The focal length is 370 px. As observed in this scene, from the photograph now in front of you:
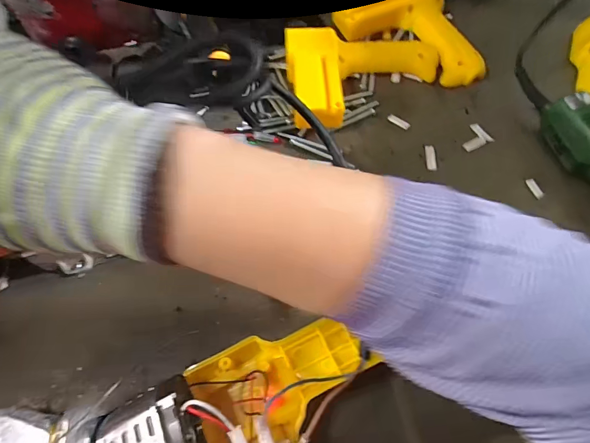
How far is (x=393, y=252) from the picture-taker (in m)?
0.132

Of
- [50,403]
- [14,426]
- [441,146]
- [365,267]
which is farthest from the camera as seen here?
[441,146]

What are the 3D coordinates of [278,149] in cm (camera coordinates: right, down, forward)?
(-1.5, -6.6, 33.2)

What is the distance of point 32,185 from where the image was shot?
13.1 centimetres

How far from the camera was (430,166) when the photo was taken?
0.324 m

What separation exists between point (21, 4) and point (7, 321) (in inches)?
11.58

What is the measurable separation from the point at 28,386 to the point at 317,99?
308 mm

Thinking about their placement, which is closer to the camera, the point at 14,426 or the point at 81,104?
the point at 81,104

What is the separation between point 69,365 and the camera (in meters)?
0.255

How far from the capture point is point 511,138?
1.066ft

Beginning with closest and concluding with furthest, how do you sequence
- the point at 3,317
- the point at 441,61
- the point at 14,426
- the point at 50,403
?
the point at 14,426
the point at 50,403
the point at 3,317
the point at 441,61

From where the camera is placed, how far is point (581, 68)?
0.361 metres

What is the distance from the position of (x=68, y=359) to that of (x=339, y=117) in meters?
0.281

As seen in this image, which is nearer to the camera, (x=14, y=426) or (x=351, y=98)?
(x=14, y=426)

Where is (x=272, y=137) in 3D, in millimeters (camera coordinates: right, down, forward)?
(-21, -78, 338)

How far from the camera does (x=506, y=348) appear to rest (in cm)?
13.4

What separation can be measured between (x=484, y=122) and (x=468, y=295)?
10.46 inches

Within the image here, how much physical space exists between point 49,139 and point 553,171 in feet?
1.145

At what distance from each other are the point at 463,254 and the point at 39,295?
11.71 inches

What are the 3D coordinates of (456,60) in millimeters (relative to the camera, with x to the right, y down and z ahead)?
(159, -159, 360)

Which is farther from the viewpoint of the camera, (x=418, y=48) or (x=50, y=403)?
(x=418, y=48)

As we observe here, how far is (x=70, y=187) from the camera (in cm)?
13.0

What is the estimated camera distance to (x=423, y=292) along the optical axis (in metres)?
0.133
